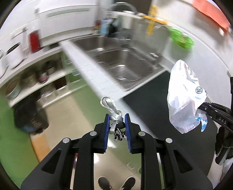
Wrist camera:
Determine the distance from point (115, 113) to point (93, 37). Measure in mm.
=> 905 millimetres
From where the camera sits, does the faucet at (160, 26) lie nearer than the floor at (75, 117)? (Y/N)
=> Y
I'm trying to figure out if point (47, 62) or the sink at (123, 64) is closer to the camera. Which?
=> The sink at (123, 64)
